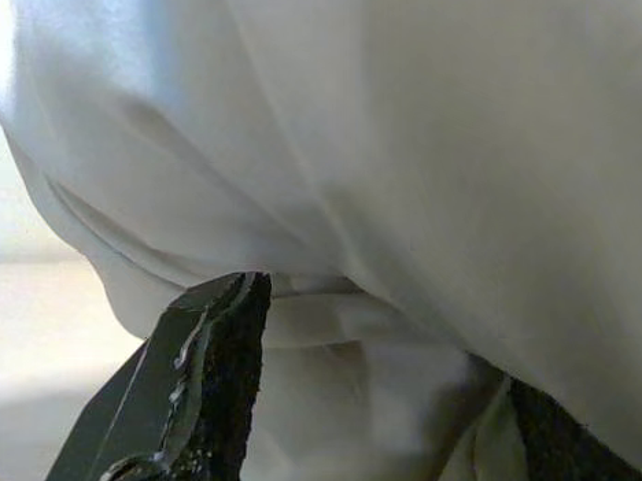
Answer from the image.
- If I'm looking through this camera, how far away is the surface at (331, 457), in millimeters? Reply in plain English.
- The surface at (331, 457) sits 116 mm from the camera.
- Depth of the surface at (242, 324) from the viewer, in millimeters? Reply in plain English.
- The distance from the camera to the surface at (242, 324) is 88 mm.
- Distance between the surface at (331, 457) and the surface at (360, 348) please
Measure in millimeters. Reply in plain English.
- A string stretched from the surface at (331, 457) to the surface at (360, 348) would measure 25 mm.
- How long would a straight line from the surface at (309, 335) to the surface at (103, 169) be, in millimeters? Reply in plain English.
- The segment joining the surface at (309, 335) and the surface at (103, 169) has a length of 51 mm.
- I'd like the distance from the camera to the surface at (360, 348). Measure in millimeters. Reply in plain English.
- The camera is separated from the surface at (360, 348) by 111 mm.
- quick check: the surface at (185, 80) or the surface at (309, 335) closer to cam? Reply in plain English.
- The surface at (185, 80) and the surface at (309, 335) differ in depth, and the closer of them is the surface at (185, 80).
- How far back from the lens is the surface at (103, 169), in millimeters? Reply in plain English.
- The camera's distance to the surface at (103, 169) comes out to 105 mm.
- How far does the camera sit from the surface at (76, 454), in millimeters? Reply in plain English.
- From the viewpoint of this photo, the surface at (76, 454) is 65 mm away.
